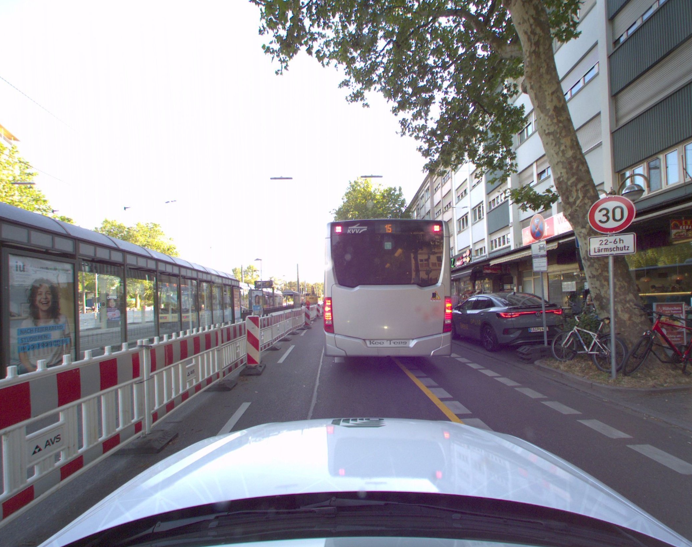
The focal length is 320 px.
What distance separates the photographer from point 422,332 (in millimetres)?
6063

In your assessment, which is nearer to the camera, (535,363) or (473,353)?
(535,363)

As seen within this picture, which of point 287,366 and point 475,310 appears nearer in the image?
point 287,366

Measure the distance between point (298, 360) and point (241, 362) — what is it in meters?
1.58

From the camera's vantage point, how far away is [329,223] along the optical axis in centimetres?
638

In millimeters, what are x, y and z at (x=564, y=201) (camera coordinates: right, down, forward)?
(4087, -1314, 6006)

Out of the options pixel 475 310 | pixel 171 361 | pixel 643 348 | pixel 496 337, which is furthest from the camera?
pixel 475 310

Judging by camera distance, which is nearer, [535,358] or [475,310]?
[535,358]

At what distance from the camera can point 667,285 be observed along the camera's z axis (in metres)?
13.9

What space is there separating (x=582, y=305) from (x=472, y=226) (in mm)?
20904

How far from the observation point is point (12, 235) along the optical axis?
476 cm

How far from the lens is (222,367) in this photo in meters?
6.32

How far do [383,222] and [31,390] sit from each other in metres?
6.31

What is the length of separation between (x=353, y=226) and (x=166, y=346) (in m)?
3.80

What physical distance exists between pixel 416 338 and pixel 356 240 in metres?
2.18

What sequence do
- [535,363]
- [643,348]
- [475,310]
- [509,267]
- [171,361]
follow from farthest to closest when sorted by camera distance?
[509,267], [475,310], [535,363], [643,348], [171,361]

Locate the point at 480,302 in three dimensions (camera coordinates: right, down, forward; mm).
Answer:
(4050, 867, 9509)

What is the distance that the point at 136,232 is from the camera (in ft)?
200

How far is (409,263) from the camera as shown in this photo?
20.3 ft

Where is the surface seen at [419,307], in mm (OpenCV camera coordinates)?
(1426, 665, 6155)

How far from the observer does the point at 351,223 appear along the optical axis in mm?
6332

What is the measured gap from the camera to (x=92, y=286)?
2.79 meters

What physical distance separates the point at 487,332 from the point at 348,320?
15.6 feet
